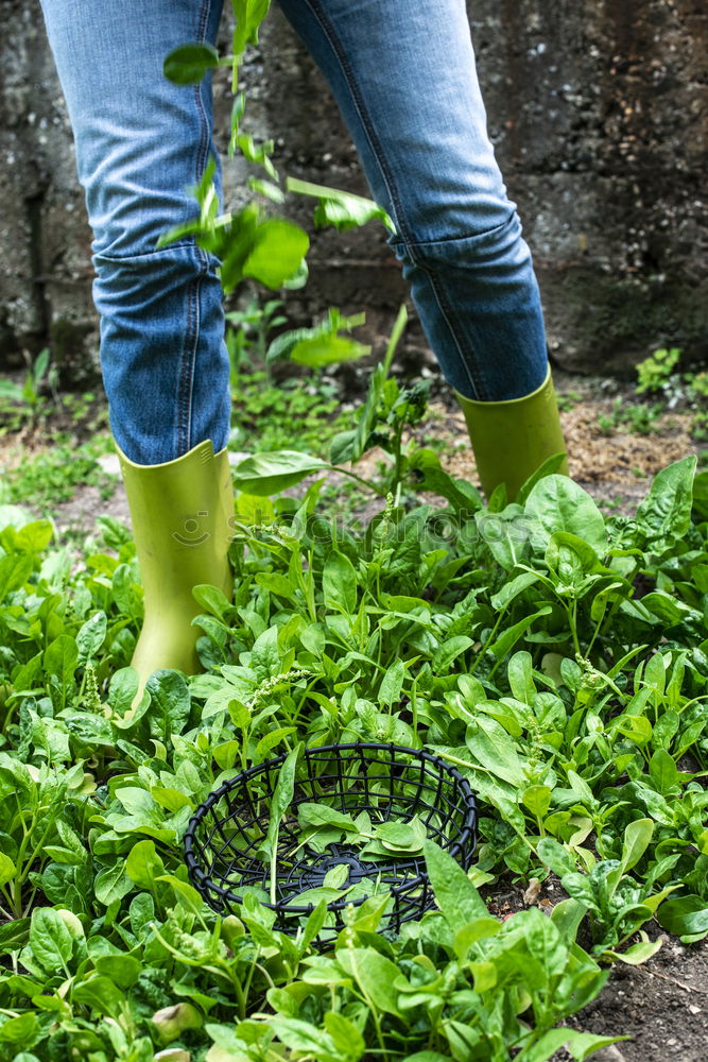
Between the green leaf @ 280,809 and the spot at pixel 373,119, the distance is 2.5 ft.
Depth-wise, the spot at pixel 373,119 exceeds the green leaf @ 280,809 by 0.9 ft.
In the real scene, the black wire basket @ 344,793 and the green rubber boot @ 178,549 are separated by 1.4 ft, point to point.
